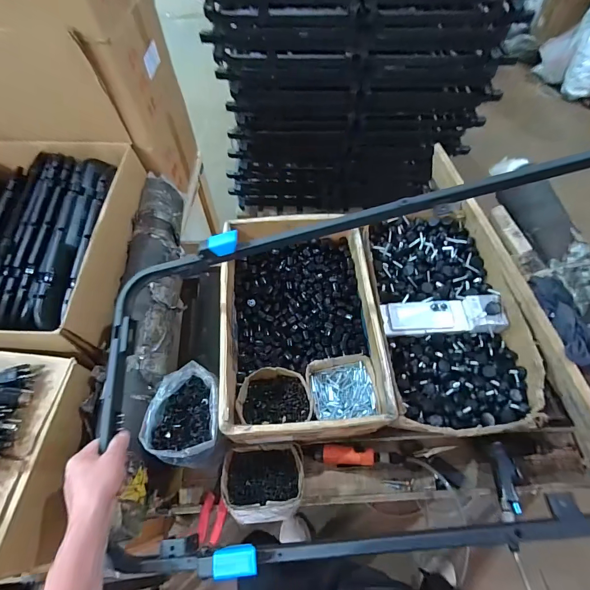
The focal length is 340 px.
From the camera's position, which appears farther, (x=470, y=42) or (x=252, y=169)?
(x=252, y=169)

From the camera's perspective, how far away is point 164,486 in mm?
763

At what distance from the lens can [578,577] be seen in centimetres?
110.1

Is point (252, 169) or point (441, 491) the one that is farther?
point (252, 169)

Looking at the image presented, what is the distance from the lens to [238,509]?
683 mm

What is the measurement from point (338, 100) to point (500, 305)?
3.288ft

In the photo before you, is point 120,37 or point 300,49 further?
point 300,49

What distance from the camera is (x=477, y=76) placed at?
1.469 metres

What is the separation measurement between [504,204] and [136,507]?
1.185m

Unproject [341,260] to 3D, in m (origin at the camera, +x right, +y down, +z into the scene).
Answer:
(0.128, -0.096, 0.926)

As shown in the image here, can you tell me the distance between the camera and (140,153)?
0.914 meters

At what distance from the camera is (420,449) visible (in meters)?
0.824

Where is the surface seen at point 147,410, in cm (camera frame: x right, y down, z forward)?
(-28.7, 22.6, 65.9)

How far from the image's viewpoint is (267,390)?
0.807 m

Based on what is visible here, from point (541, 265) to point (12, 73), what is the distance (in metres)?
1.383

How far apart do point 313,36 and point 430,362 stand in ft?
3.731

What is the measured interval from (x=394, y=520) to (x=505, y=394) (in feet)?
2.461

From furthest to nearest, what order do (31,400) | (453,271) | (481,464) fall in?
(453,271)
(481,464)
(31,400)

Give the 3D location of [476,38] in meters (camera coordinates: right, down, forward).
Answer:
(0.756, -1.068, 1.406)

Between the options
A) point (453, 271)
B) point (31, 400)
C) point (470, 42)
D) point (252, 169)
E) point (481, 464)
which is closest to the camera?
point (31, 400)

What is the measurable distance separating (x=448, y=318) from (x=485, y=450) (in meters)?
0.326

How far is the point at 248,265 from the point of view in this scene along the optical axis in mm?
936

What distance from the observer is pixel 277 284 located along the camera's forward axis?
931 mm
